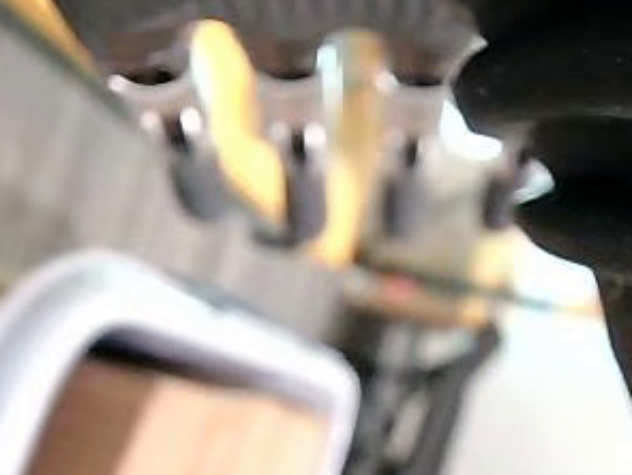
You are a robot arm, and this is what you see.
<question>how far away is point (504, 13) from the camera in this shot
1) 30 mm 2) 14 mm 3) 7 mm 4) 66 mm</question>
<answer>4)</answer>
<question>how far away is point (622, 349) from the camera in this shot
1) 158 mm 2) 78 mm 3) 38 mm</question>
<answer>2)</answer>
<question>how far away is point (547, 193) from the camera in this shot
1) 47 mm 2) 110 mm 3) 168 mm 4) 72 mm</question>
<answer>4)</answer>
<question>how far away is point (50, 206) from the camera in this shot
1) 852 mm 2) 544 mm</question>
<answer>1)</answer>
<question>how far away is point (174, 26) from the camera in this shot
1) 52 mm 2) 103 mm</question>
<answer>2)</answer>
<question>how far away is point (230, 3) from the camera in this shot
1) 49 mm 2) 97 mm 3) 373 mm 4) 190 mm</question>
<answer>2)</answer>
